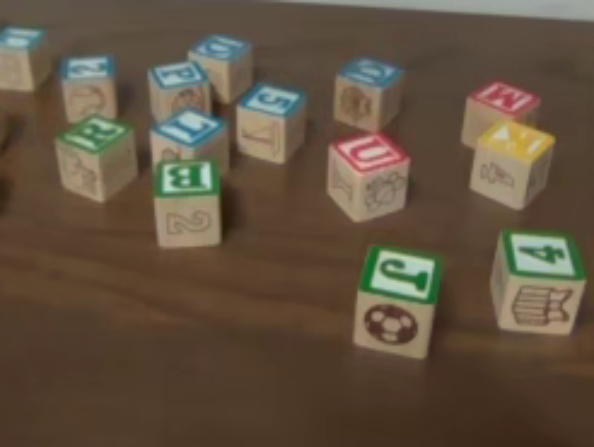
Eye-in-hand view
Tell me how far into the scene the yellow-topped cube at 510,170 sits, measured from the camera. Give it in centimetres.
~39.1 cm

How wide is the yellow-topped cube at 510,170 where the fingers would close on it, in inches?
~1.5 in

